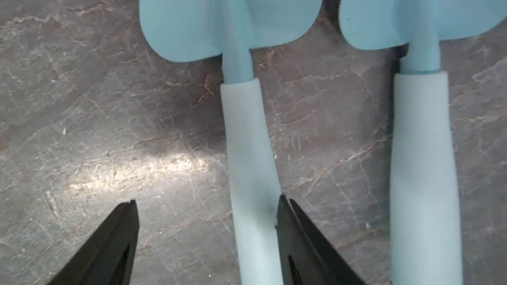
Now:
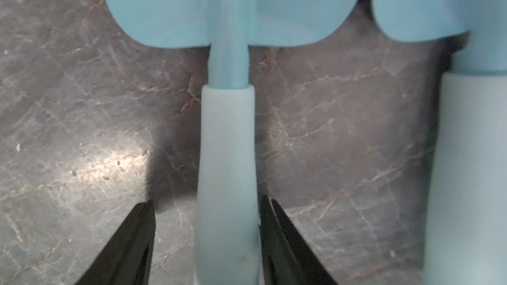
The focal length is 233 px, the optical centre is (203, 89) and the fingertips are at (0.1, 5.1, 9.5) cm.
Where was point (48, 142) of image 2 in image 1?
[90, 127]
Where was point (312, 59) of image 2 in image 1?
[298, 63]
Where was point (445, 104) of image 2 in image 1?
[397, 97]
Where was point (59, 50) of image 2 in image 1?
[106, 52]
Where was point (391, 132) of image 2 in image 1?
[360, 120]
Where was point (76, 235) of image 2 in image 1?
[105, 210]
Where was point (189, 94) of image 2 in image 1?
[205, 88]
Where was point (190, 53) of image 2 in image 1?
[206, 60]
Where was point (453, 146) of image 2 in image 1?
[403, 128]
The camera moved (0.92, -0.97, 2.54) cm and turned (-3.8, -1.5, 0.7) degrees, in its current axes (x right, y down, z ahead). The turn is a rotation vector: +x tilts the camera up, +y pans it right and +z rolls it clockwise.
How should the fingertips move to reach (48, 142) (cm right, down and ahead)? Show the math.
Same point in image 1: (90, 127)
Lens distortion: small
With the camera's turn undone = (90, 127) rotated by (3.8, 1.5, -0.7) degrees = (99, 112)
Shift in x = 99 - 48 = 51 px
Pixels from centre = 99 - 203 = -104 px
Depth = (focal length * move right - pixels from centre * move ahead) / shift = (233 * 0.92 - (-104) * 2.54) / 51 = (214.36 - (-264.16)) / 51 = 478.52 / 51 = 9.4 cm
Right of the camera = (x - centre x) * depth / focal length = (48 - 203) * 9.4 / 233 = -6.3 cm
Down from the camera = (y - centre y) * depth / focal length = (142 - 89) * 9.4 / 233 = 2.1 cm
From the fingertips = (right, down, depth) - fingertips = (-6.3, 2.1, 9.4) - (0.1, 5.1, 9.5) = (-6.4, -3.0, -0.1) cm
Is that point where the fingertips would close? no
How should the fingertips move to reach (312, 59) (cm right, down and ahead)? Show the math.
Same point in image 1: (298, 63)
Lens distortion: small
With the camera's turn undone = (298, 63) rotated by (3.8, 1.5, -0.7) degrees = (306, 46)
Shift in y = 46 - 59 = -13 px
Pixels from centre = 46 - 89 = -43 px
Depth = (focal length * move down - pixels from centre * move ahead) / shift = (233 * (-0.97) - (-43) * 2.54) / (-13) = (-226.01 - (-109.22)) / (-13) = -116.79 / (-13) = 9.0 cm
Right of the camera = (x - centre x) * depth / focal length = (312 - 203) * 9.0 / 233 = 4.2 cm
Down from the camera = (y - centre y) * depth / focal length = (59 - 89) * 9.0 / 233 = -1.2 cm
From the fingertips = (right, down, depth) - fingertips = (4.2, -1.2, 9.0) - (0.1, 5.1, 9.5) = (4.1, -6.3, -0.5) cm
Is that point where the fingertips would close? no
